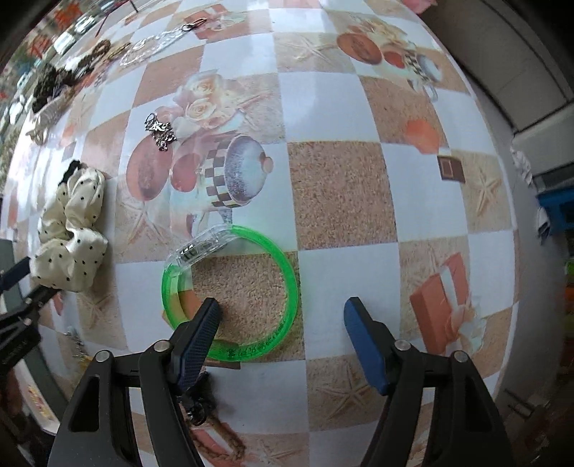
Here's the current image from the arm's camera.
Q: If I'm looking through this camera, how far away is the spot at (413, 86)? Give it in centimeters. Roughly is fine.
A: It's roughly 12 cm from the lens.
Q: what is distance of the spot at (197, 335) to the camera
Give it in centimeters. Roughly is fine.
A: It's about 8 cm away.
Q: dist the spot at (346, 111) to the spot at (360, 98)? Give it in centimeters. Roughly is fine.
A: The distance is about 2 cm.
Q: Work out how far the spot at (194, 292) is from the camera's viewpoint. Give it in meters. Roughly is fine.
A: Close to 0.12 m.
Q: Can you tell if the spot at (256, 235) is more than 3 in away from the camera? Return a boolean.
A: true
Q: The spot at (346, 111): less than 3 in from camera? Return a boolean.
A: false
